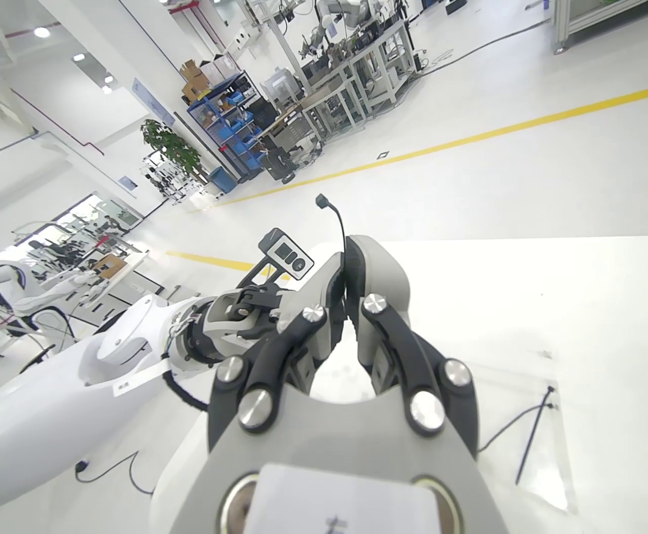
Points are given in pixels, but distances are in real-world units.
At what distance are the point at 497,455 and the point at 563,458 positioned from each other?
0.05 metres

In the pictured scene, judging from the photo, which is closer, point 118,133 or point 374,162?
point 374,162

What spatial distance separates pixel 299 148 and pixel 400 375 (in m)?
4.64

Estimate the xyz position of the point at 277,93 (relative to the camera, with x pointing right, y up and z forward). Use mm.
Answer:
(-1088, 2587, 3714)

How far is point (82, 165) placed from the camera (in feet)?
16.45

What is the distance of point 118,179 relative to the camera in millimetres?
5436

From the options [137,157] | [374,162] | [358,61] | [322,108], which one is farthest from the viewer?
[137,157]

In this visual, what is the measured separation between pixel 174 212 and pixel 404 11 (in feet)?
20.93

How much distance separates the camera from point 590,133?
1350mm

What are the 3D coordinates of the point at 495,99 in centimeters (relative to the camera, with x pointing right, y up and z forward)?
(142.2, 141.0, 211.1)

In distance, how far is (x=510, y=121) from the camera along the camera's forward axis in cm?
179.9

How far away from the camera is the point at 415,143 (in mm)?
2323

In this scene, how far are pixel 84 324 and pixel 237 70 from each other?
4823mm

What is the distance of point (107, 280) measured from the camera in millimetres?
1996

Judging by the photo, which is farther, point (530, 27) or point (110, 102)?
point (110, 102)

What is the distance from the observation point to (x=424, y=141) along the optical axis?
2.27 meters

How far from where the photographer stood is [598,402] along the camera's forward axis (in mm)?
216

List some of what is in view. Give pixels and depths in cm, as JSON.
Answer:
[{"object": "green plant", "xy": [167, 141], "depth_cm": 459.5}]
